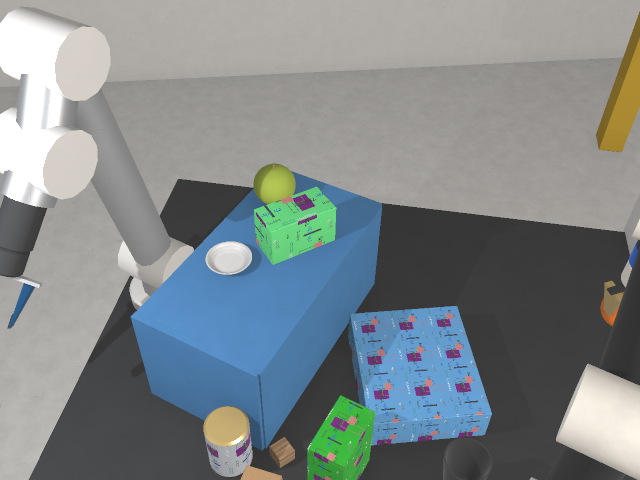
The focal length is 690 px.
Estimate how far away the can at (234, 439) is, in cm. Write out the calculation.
Physical size ≈ 7.0 cm
Endpoints: (207, 445), (250, 437)
Size in the image = sqrt((250 - 207)^2 + (445 - 437)^2) = 44 px
Distance from the camera = focal length * physical size / size in the image = 690 * 7.0 / 44 = 109.8 cm
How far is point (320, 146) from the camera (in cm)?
338.9
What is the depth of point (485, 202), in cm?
310.7
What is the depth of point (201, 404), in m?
1.213
